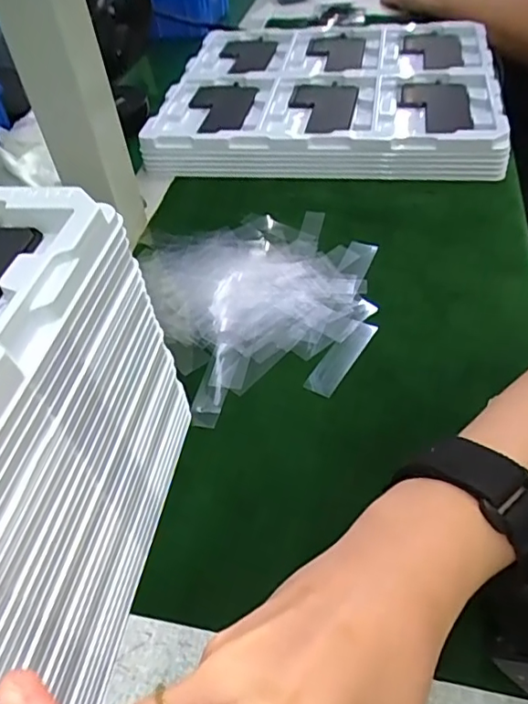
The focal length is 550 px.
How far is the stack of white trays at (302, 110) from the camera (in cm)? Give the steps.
Edges: (143, 126), (509, 126)
True span ≈ 36.5 cm
Span in pixels = 509 − 143 = 366 px
Distance = focal length × true span / span in pixels = 550 × 36.5 / 366 = 54.8 cm
